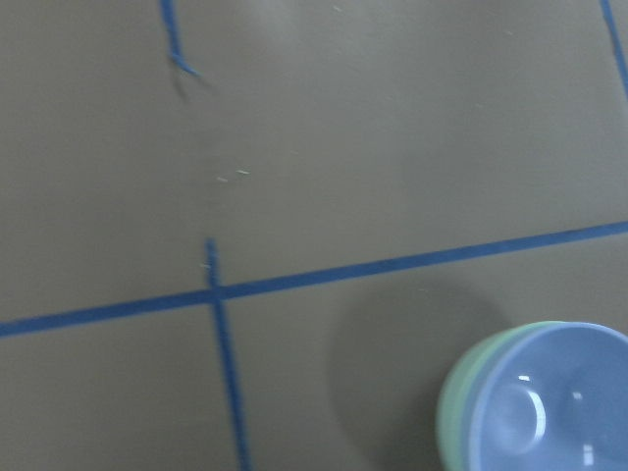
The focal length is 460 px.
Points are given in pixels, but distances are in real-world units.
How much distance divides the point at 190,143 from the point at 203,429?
7.92 inches

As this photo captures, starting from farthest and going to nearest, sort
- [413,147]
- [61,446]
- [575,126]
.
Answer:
[575,126], [413,147], [61,446]

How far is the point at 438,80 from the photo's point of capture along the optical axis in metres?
0.376

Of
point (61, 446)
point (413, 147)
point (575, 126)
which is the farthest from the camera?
point (575, 126)

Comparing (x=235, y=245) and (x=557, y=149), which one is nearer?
(x=235, y=245)

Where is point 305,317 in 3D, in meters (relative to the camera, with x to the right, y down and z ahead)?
(-0.006, 0.058, 0.330)

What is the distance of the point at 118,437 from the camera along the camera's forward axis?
299 mm

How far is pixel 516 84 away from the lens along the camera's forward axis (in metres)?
0.389

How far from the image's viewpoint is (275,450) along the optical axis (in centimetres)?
31.3

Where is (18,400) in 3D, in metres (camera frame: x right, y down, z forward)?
(-0.191, 0.106, 0.293)

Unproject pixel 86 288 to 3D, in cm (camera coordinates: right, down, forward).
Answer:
(-15.4, 3.5, 30.9)

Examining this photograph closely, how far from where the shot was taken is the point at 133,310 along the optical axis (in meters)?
0.311

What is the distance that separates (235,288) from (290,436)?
0.109 metres

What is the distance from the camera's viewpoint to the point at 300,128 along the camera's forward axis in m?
0.350

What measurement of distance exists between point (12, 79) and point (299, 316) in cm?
26.2

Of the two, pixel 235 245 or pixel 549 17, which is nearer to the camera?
pixel 235 245

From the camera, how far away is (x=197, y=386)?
0.312m

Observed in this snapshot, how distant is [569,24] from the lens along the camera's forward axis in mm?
409

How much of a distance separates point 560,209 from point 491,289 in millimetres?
94

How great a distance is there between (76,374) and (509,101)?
0.392 m

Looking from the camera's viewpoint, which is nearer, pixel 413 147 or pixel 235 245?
pixel 235 245

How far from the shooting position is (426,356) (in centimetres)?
34.1

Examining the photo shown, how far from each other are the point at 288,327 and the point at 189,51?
8.61 inches
